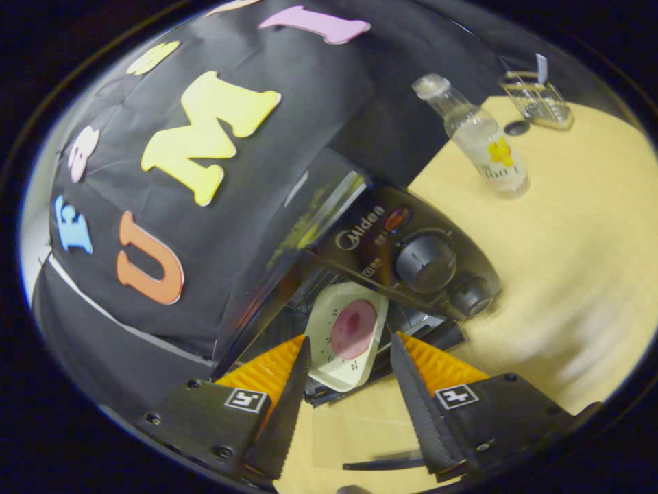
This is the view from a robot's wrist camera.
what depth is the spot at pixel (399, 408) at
7.2 in.
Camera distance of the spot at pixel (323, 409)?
10.8 in.
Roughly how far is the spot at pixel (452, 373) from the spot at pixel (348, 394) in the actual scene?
10.2 in.
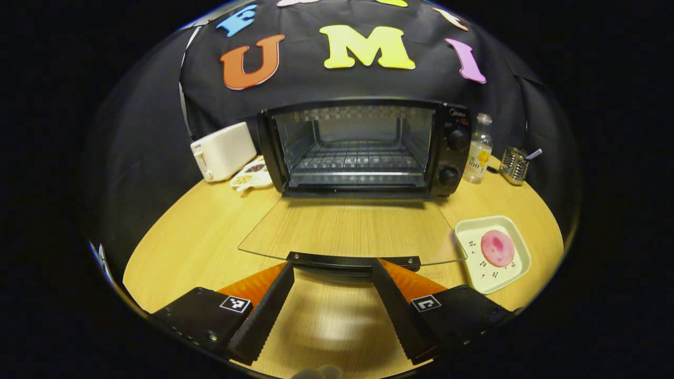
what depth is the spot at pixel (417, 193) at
10.2 in.
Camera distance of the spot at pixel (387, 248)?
8.0 in.
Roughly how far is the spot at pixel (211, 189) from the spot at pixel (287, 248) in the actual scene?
14.1 in.
